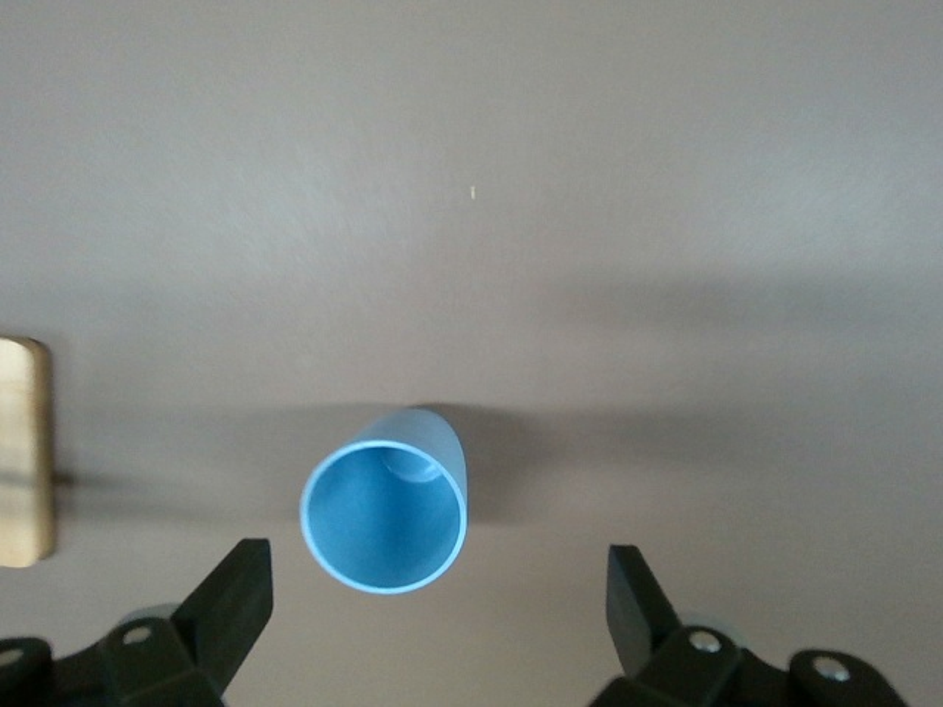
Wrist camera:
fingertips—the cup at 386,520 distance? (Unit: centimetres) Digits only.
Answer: 18.2
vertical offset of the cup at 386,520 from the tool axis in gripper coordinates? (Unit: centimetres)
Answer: down 4.8
